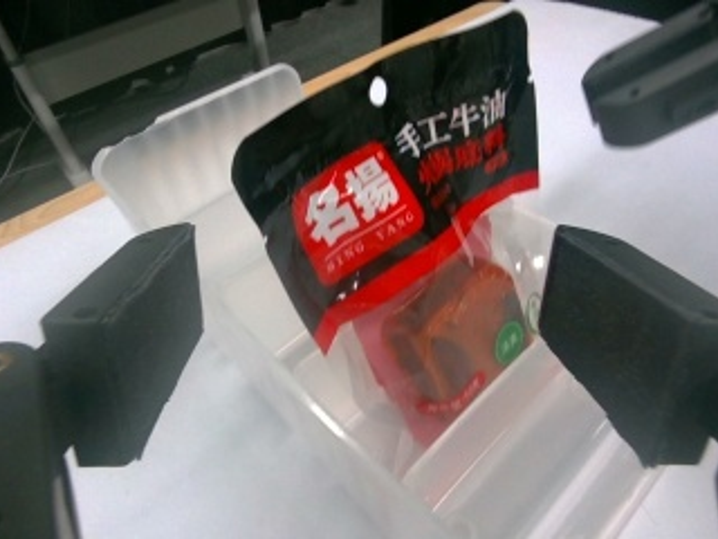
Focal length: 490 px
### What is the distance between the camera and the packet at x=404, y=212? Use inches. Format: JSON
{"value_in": 6.2}

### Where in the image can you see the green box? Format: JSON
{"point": null}

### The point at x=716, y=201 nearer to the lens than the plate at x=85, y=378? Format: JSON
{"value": null}

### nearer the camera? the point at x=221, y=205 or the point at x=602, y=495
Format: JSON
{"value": "point at x=602, y=495"}

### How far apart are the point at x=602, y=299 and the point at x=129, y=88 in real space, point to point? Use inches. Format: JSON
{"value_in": 86.7}

